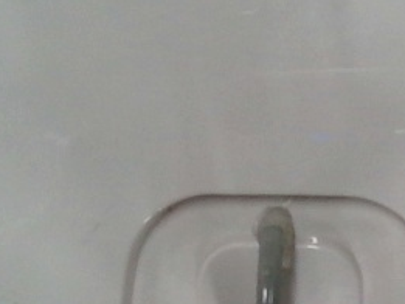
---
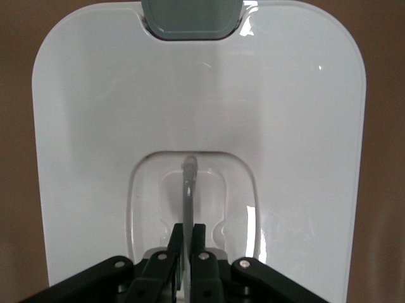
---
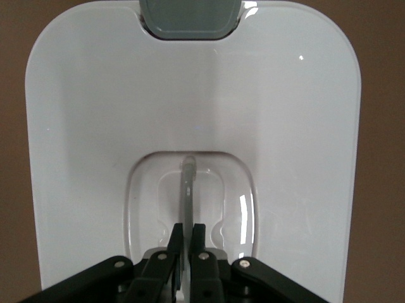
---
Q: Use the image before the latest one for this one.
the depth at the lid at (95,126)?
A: approx. 16.3 cm
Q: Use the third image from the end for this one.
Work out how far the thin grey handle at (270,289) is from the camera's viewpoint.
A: approx. 15.0 cm
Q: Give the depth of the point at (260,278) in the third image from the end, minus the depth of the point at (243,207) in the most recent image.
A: -2.5 cm
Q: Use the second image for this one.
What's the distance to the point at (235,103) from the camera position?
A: approx. 15.6 cm
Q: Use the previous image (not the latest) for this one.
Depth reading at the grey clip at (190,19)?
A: approx. 14.8 cm
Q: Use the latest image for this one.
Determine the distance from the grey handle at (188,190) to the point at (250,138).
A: approx. 5.6 cm
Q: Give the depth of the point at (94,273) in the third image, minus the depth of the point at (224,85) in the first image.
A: -5.7 cm
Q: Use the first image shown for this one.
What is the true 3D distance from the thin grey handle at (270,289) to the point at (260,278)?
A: approx. 0.5 cm
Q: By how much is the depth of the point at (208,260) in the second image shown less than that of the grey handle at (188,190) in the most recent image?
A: 5.5 cm
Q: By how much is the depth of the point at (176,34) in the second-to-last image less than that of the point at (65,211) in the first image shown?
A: 2.4 cm
